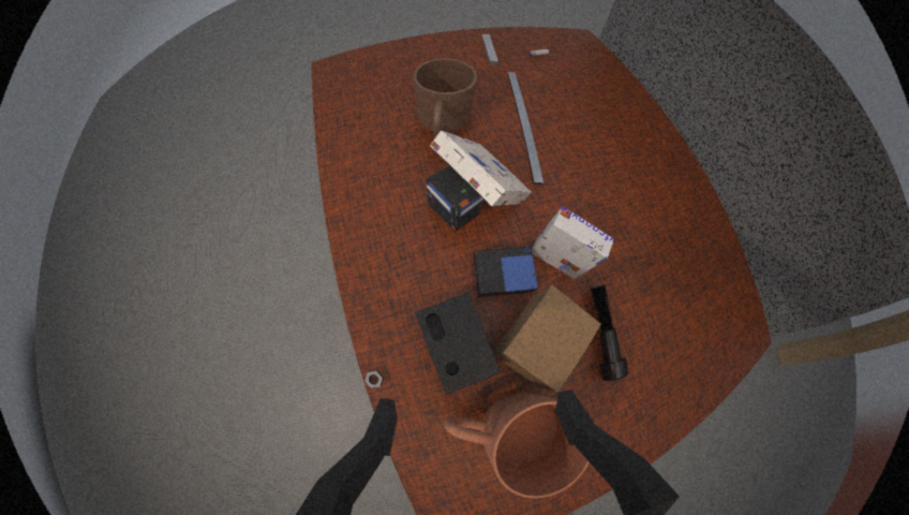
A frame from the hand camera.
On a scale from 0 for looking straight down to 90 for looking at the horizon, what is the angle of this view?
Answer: 18 degrees
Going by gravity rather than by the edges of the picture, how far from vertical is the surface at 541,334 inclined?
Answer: 90 degrees
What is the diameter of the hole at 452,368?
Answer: 0.5 inches
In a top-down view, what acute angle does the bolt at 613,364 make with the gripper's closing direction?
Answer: 83 degrees
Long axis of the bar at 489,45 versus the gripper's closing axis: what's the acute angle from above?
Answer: 87 degrees
